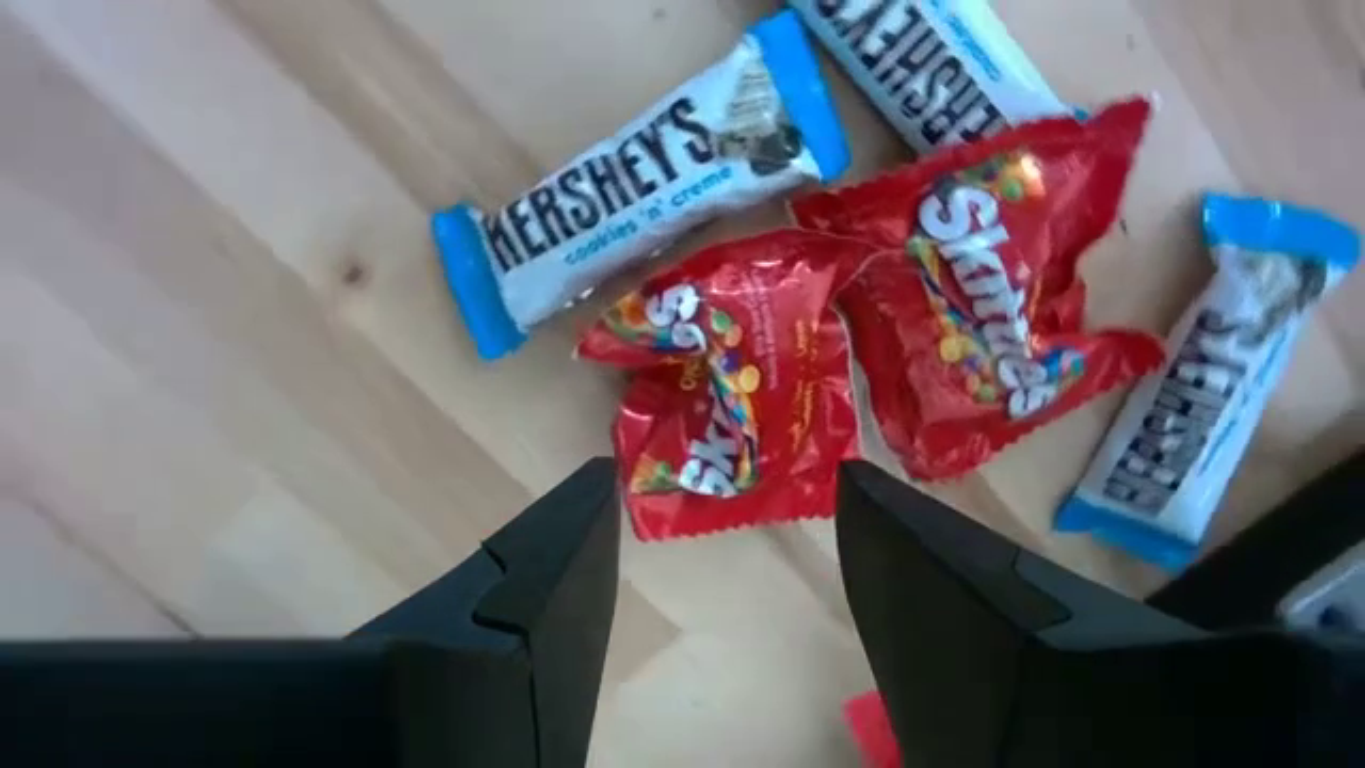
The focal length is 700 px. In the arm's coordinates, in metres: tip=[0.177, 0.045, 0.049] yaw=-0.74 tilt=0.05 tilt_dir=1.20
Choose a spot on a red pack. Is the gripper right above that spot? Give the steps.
Red pack: at (736, 417)
Spot straight below the gripper: (733, 411)
Gap right in the image ≈ 0.001 m
Gap up in the image ≈ -0.001 m
Image right, in the arm's axes = (cos(yaw), sin(yaw)) = (cos(-0.74), sin(-0.74)) = (0.738, -0.674)
Image up, in the arm's axes = (-sin(yaw), cos(yaw)) = (0.674, 0.738)
Move = gap right × image right + gap up × image up = 0.001 × (0.738, -0.674) + (-0.001) × (0.674, 0.738) = (0.000, -0.001) m
Goal = tip + move = (0.177, 0.045) + (0.000, -0.001) = (0.177, 0.044) m
Distance to move = √(0.000² + (-0.001)²) = 0.001 m
Lined up (within 0.02 m)? 0.001 < 0.02, so yes
